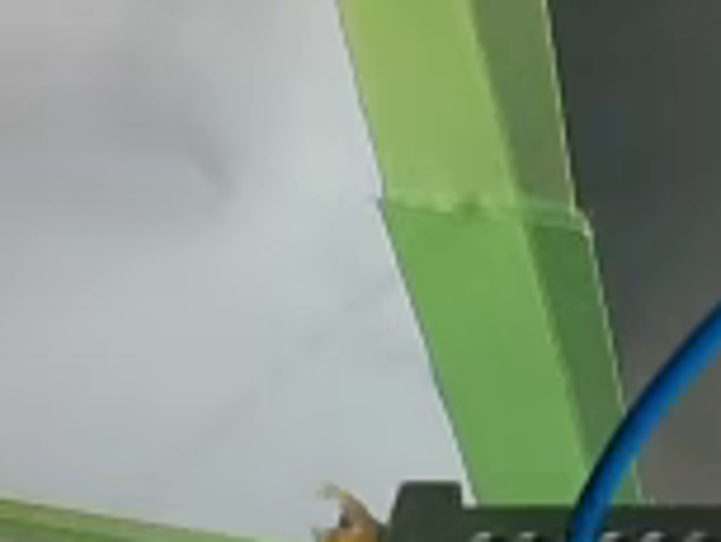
- lens-to-spot at pixel (473, 110) distance (centimeters): 25.9
- the spot at pixel (87, 530) z-depth (centimeters): 44.5
- the spot at pixel (209, 327) vs the spot at pixel (313, 2) farther: spot at pixel (209, 327)
